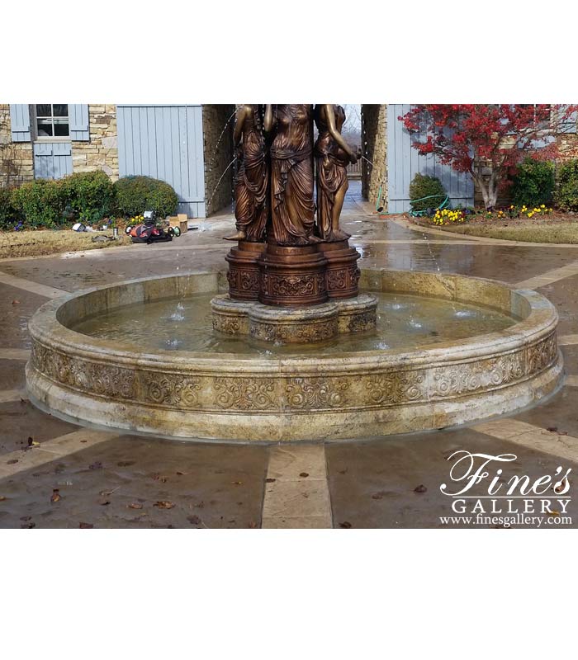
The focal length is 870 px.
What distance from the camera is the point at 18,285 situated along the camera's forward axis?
1284 centimetres

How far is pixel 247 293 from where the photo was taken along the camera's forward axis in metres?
8.29

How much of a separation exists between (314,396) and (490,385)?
1.41 meters

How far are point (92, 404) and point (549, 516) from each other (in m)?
3.47

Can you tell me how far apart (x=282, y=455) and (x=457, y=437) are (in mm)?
1277

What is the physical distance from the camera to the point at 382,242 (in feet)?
55.0

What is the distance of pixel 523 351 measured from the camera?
679 cm

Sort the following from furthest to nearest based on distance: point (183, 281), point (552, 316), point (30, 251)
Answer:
point (30, 251)
point (183, 281)
point (552, 316)

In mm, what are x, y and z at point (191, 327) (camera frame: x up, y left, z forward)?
(21, 976, 8727)

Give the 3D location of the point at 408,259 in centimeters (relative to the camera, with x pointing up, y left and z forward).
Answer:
(118, -199, 1446)

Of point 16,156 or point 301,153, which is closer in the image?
point 301,153

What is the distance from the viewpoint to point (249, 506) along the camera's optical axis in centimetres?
513

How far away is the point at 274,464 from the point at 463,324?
11.6ft

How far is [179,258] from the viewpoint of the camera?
15.4 meters

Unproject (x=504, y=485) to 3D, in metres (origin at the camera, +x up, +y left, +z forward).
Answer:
(-0.96, -1.32, 5.34)

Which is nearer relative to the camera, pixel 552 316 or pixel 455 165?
pixel 552 316

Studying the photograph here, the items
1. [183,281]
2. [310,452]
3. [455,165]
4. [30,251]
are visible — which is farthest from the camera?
[455,165]

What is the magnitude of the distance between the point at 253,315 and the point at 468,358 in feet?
7.25

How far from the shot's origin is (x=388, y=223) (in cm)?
1975

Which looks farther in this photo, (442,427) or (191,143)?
(191,143)

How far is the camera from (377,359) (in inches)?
243

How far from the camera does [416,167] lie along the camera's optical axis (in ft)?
68.5

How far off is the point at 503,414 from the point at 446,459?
3.39 feet
